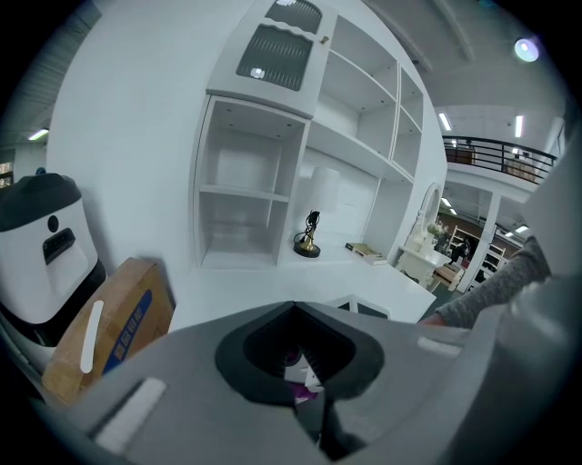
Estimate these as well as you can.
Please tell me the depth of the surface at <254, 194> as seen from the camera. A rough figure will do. 37 cm.
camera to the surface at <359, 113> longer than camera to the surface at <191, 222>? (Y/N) Y.
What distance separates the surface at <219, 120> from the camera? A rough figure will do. 33 cm.
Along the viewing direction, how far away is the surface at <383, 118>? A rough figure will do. 47 cm.
